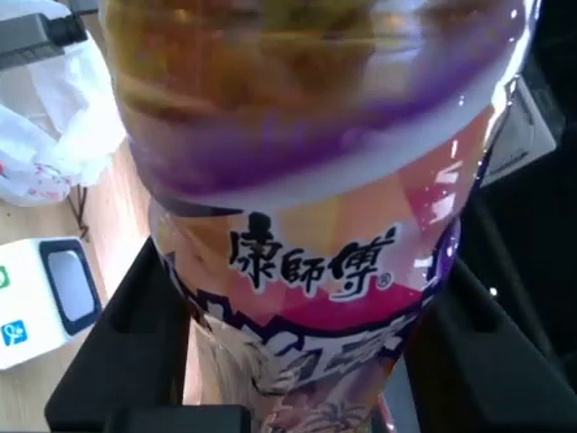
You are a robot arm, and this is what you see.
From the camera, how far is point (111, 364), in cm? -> 7 cm
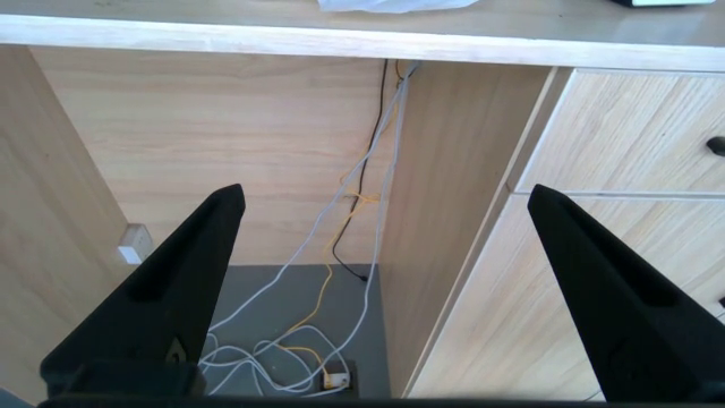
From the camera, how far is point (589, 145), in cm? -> 33 cm
